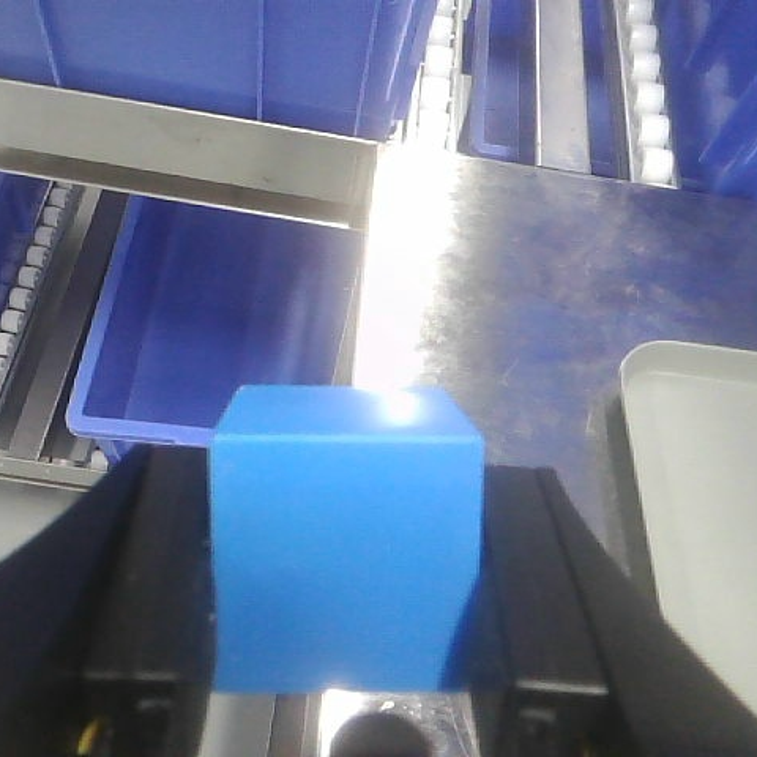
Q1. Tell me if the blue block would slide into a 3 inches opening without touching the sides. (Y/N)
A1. Y

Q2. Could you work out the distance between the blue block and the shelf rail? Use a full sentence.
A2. The estimated distance from the shelf rail to the blue block is 20 inches.

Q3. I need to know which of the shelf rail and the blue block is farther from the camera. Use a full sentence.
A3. Measured from the camera, the farther of the shelf rail and the blue block is the shelf rail.

